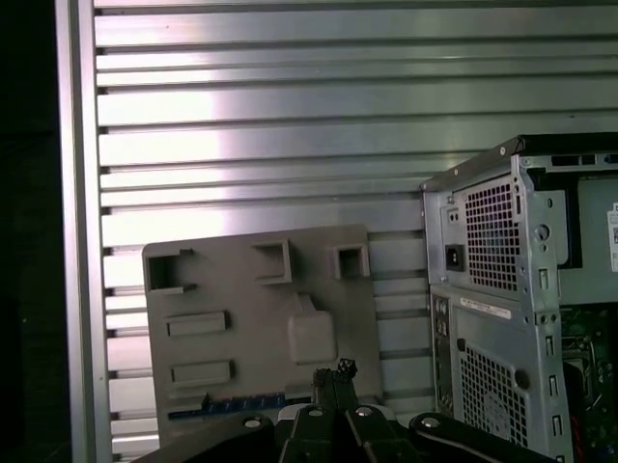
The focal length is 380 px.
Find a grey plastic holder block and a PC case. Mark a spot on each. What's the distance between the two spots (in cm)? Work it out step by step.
Grey plastic holder block: pixel (277, 306), depth ~ 36.8 cm
PC case: pixel (522, 217), depth ~ 21.8 cm
Difference in the image plane ~ 17.2 cm
Depth difference = 36.8 - 21.8 = 15.0 cm
Total distance = sqrt(difference in the image plane**2 + depth difference**2) = sqrt(17.2**2 + 15.0**2) = 22.8 cm
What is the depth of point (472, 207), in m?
0.308
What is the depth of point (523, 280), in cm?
22.1
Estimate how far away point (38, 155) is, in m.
1.146
